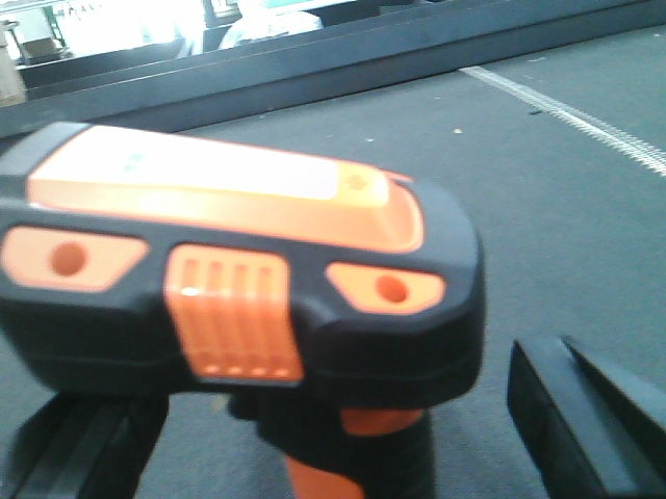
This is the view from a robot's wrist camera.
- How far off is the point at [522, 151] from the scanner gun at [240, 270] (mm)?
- Around 463 mm.
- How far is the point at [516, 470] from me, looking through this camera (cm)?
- Roughly 23.0 cm.
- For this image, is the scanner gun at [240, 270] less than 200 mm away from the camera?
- Yes.
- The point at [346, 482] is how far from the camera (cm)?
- 14.1 cm, roughly.
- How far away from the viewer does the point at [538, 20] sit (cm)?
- Approximately 74.1 cm.
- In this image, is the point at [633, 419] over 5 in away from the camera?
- No.
